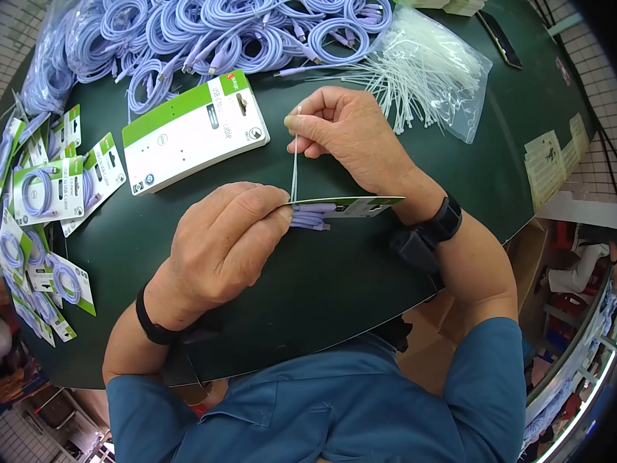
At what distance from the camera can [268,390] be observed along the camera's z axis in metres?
0.24

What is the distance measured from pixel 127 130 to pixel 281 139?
20.9 cm

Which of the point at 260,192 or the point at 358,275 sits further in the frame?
the point at 358,275

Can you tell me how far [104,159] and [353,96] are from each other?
0.36m

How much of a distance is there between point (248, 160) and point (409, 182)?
188 mm

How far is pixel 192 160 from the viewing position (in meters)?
0.23

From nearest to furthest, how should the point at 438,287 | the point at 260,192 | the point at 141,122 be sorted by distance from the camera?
the point at 260,192, the point at 141,122, the point at 438,287

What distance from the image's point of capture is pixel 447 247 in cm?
23.4

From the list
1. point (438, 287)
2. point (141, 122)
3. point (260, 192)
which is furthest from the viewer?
point (438, 287)

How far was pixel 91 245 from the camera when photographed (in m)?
0.27

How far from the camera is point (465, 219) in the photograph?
228mm

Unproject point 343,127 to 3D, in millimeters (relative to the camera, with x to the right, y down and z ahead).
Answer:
(34, -96, 203)

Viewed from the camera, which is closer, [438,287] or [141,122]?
[141,122]

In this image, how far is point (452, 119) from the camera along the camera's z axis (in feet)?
0.90

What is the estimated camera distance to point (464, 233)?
0.23 meters

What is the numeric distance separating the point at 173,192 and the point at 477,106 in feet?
1.55

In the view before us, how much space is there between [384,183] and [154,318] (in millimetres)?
256

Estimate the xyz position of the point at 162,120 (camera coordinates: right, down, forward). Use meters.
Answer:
(-0.174, -0.136, 0.223)

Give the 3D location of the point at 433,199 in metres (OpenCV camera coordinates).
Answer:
(0.122, -0.030, 0.206)

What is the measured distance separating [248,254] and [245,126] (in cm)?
15.8

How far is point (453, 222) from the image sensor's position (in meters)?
0.21

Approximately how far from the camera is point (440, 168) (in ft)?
0.95
